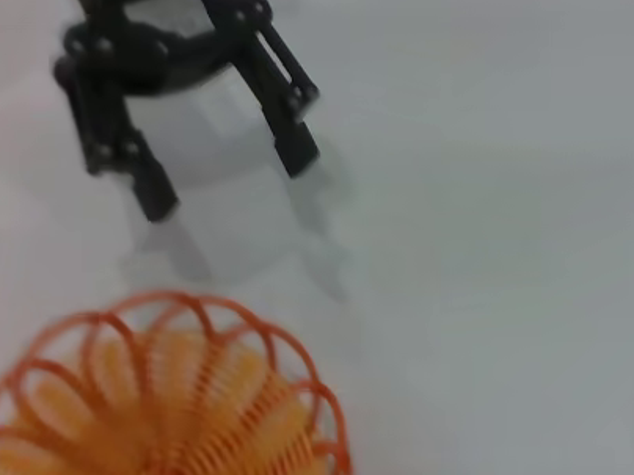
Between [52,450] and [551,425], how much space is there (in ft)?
0.643

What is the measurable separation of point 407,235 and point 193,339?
124mm

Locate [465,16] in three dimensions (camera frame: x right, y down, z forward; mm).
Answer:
(92, -138, 589)

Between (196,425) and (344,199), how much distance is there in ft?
0.490

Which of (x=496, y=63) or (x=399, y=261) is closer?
(x=399, y=261)

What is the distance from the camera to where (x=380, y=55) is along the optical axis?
0.552 meters

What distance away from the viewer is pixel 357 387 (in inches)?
15.40

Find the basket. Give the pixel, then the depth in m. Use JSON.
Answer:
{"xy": [138, 466], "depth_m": 0.352}

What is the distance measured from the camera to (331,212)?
45.9 cm

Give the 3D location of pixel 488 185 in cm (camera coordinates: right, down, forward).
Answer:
(8.8, -2.7, 48.5)

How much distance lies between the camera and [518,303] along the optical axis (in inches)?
17.03

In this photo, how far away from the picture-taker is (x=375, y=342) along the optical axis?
40.8 cm

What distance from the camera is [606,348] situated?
0.420 m

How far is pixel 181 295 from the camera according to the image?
400mm

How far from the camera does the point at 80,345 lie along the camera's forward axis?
1.270 feet

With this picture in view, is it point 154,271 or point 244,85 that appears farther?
point 244,85

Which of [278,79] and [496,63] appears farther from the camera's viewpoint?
[496,63]

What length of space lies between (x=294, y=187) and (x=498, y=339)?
4.96 inches
